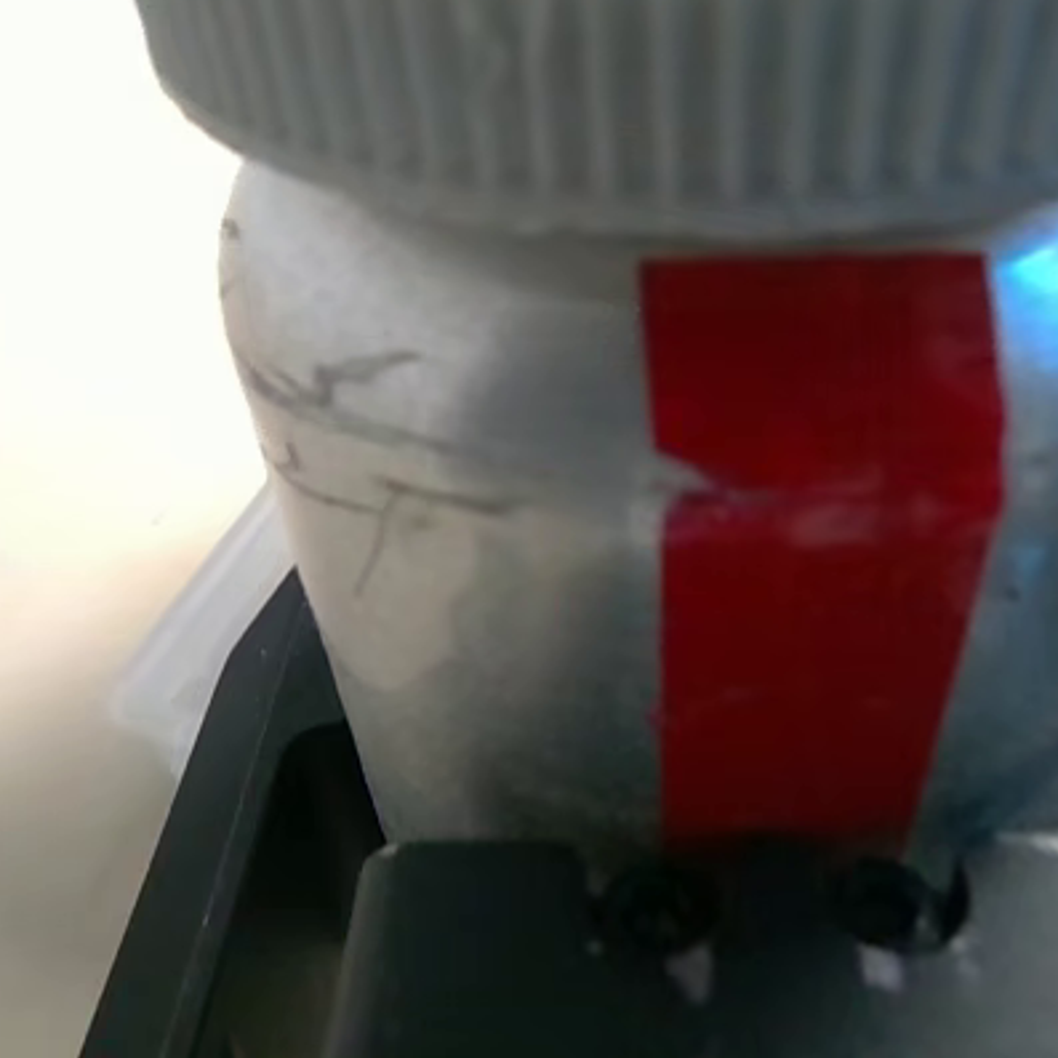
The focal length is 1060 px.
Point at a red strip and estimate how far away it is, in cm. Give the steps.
Position in the image: (824, 387)
Endpoints: (664, 553), (986, 543)
Size in pixels = sqrt((986 - 664)**2 + (553 - 543)**2) = 322 px
Real size ~ 1.7 cm
Depth = focal length * real size / size in pixels = 1060 * 1.7 / 322 = 5.6 cm
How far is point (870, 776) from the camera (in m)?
0.062
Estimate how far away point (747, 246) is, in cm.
5.0
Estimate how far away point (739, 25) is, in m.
0.045
